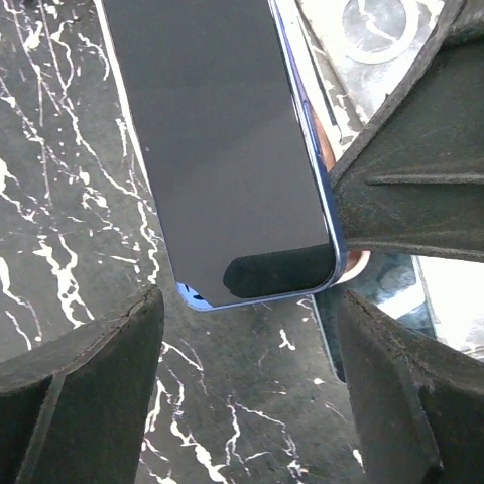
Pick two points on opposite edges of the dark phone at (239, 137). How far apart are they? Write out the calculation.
Physical span ≈ 5.8 cm
Edges: (144, 163), (311, 119)
Apparent span = √((311 − 144)² + (163 − 119)²) = 173 px
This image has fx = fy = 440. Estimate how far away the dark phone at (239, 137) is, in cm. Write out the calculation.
Depth = focal length × physical span ÷ apparent span = 440 × 5.8 ÷ 173 = 14.8 cm
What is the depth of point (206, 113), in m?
0.139
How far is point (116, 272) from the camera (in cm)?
31.1
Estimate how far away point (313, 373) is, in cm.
29.5
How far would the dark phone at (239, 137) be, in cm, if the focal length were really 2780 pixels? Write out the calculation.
Depth = focal length × physical span ÷ apparent span = 2780 × 5.8 ÷ 173 = 93.2 cm
